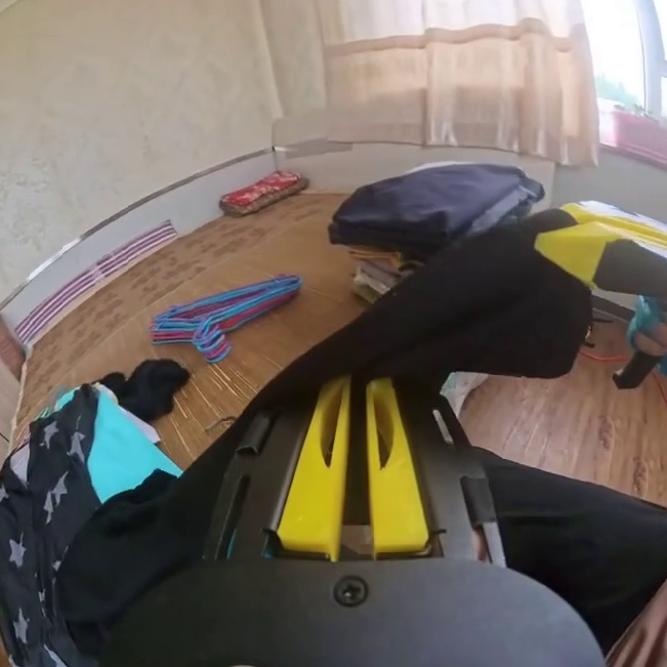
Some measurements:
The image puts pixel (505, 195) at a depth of 0.61 meters.
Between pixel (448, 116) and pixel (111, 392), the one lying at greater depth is pixel (448, 116).
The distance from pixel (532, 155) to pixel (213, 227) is 2.27 meters.
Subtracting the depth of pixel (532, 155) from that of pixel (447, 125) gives 0.25 meters.
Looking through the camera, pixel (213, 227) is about 2.20 meters away.
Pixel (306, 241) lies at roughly 1.43 meters from the camera.
